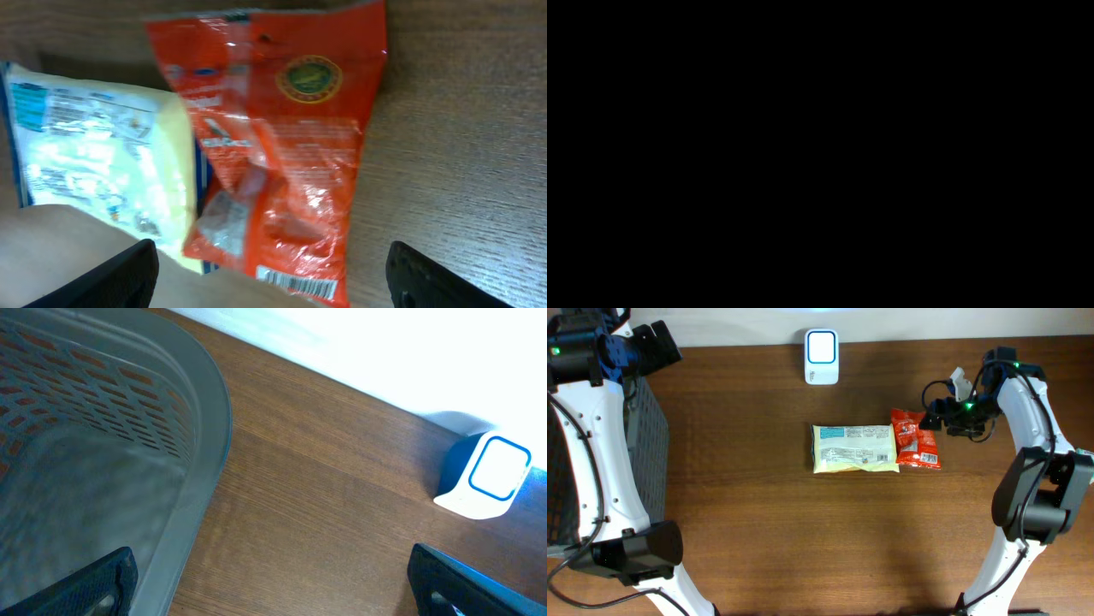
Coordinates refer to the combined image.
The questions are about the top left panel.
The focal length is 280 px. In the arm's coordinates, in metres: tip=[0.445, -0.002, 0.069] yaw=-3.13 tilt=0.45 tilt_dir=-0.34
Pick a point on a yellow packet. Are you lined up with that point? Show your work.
Yellow packet: at (103, 158)
Where the gripper would land: (306, 206)
Error right in the picture: about -0.154 m
Error up in the picture: about 0.001 m
Picture right, in the arm's axes = (cos(yaw), sin(yaw)) = (cos(-3.13), sin(-3.13)) = (-1.000, -0.012)
Picture up, in the arm's axes = (-sin(yaw), cos(yaw)) = (0.012, -1.000)
Move = error right * picture right + error up * picture up = -0.154 * (-1.000, -0.012) + 0.001 * (0.012, -1.000) = (0.154, 0.001) m
Target = tip + move = (0.445, -0.002) + (0.154, 0.001) = (0.599, -0.001) m
Distance to move = sqrt(0.154^2 + 0.001^2) = 0.154 m
Lined up (within 0.02 m)? 0.154 >= 0.02, so no
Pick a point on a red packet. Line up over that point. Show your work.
Red packet: at (286, 146)
Where the gripper would land: (306, 206)
Error right in the picture: about -0.010 m
Error up in the picture: about 0.028 m
Picture right, in the arm's axes = (cos(yaw), sin(yaw)) = (cos(-3.13), sin(-3.13)) = (-1.000, -0.012)
Picture up, in the arm's axes = (-sin(yaw), cos(yaw)) = (0.012, -1.000)
Move = error right * picture right + error up * picture up = -0.010 * (-1.000, -0.012) + 0.028 * (0.012, -1.000) = (0.010, -0.028) m
Target = tip + move = (0.445, -0.002) + (0.010, -0.028) = (0.455, -0.030) m
Distance to move = sqrt(0.010^2 + (-0.028)^2) = 0.030 m
Lined up before moving (within 0.02 m)? 0.030 >= 0.02, so no
